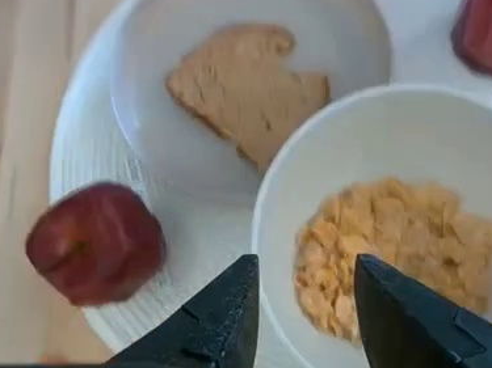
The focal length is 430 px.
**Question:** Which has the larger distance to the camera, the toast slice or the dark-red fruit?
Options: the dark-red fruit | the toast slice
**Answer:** the toast slice

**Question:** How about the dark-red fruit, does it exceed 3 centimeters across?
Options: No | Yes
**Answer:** Yes

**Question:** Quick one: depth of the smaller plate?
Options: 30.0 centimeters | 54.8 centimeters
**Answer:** 30.0 centimeters

